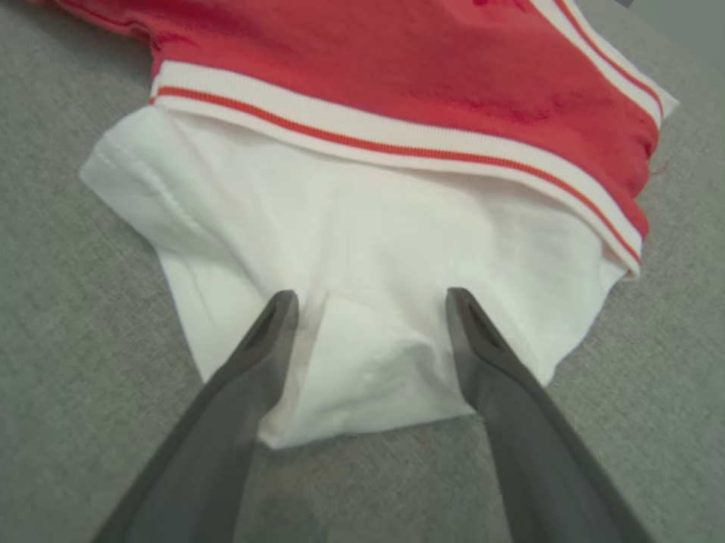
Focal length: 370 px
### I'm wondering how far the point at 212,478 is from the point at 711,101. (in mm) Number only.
312

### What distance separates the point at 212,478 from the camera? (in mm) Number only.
60

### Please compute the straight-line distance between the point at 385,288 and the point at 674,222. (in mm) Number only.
133

